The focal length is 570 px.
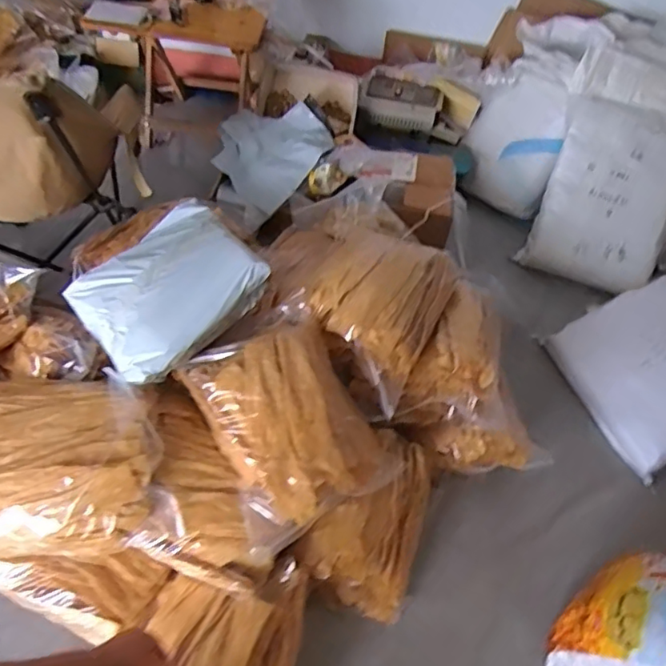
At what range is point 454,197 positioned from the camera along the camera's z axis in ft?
5.71

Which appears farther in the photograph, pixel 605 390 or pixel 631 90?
pixel 631 90

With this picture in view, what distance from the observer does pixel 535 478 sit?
150.8 cm

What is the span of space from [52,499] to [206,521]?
11.47 inches

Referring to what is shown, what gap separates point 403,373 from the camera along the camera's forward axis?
1.29 m

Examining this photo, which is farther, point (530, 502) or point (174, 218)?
point (530, 502)

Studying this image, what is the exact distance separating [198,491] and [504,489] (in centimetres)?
81.3

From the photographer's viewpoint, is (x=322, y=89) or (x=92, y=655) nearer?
(x=92, y=655)

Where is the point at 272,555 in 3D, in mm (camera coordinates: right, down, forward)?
(-119, 440, 1118)

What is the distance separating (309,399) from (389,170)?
101.3 centimetres

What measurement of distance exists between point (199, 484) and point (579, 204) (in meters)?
1.42

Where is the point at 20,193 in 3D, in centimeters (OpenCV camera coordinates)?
(-67.7, -30.2, 122.6)

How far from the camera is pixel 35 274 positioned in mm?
1247

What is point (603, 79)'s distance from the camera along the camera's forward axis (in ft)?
5.82

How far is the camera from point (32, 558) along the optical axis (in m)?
1.12

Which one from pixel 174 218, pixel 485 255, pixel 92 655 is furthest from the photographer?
pixel 485 255

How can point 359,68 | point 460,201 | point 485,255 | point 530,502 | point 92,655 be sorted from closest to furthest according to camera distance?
1. point 92,655
2. point 530,502
3. point 460,201
4. point 485,255
5. point 359,68

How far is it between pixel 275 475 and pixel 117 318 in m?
0.47

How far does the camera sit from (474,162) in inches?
82.85

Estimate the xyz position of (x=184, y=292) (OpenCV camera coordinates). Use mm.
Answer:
(-313, -85, 1195)

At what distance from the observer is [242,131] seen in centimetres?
182.6

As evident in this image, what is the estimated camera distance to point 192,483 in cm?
114.0

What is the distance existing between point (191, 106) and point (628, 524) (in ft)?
6.84
